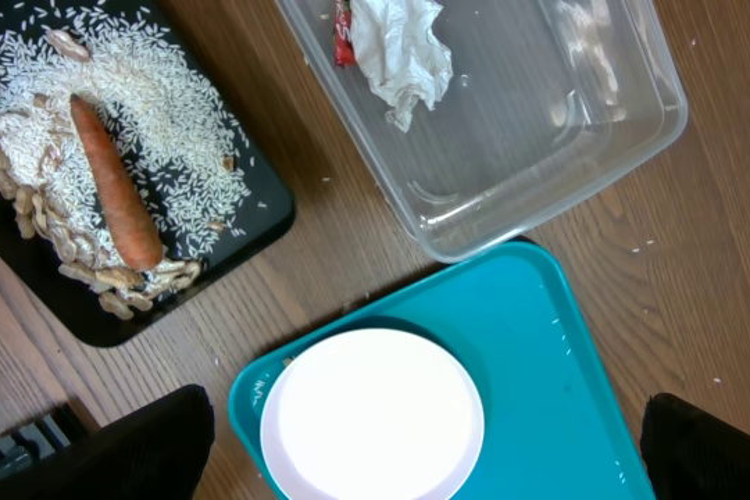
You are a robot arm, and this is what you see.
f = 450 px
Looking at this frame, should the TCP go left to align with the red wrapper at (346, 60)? yes
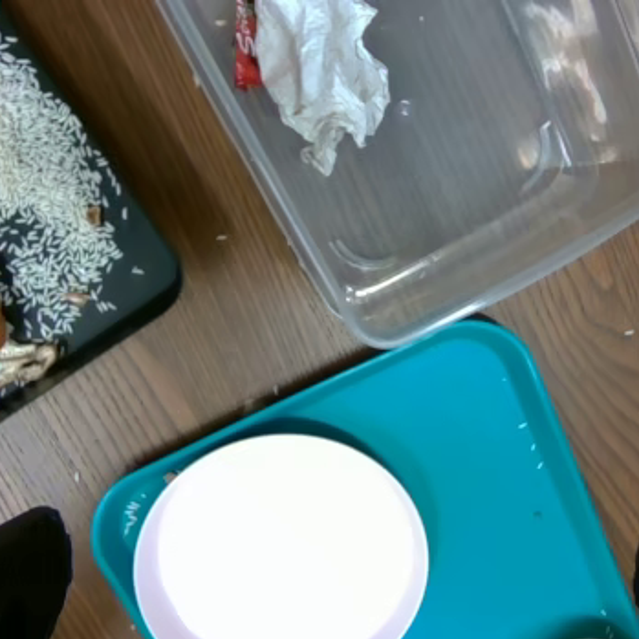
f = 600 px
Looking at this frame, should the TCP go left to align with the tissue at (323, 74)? yes
